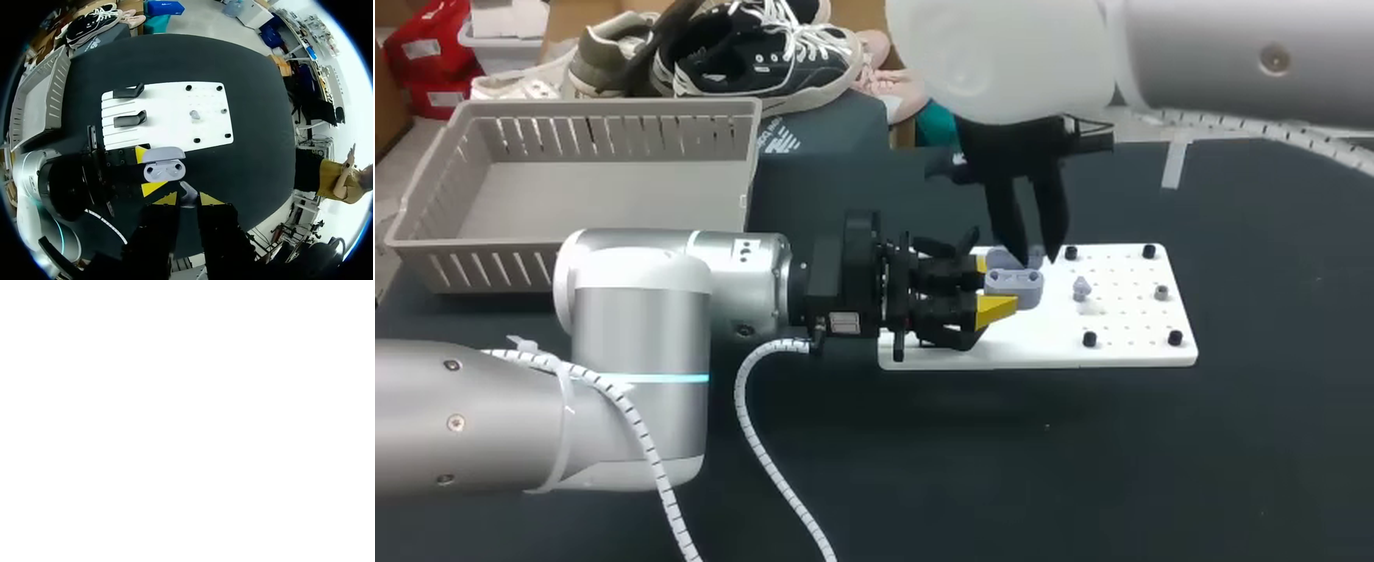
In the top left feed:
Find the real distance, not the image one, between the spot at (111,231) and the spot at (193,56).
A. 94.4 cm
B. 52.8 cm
B. 52.8 cm
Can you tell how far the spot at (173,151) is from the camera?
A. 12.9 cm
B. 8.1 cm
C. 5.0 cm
A. 12.9 cm
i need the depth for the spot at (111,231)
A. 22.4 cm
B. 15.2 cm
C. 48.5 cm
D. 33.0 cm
A. 22.4 cm
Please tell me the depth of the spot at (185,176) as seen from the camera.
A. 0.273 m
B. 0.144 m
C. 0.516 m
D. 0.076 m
A. 0.273 m
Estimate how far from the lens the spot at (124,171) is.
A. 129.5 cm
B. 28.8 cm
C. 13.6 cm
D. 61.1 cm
C. 13.6 cm
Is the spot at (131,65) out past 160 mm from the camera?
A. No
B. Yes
B. Yes
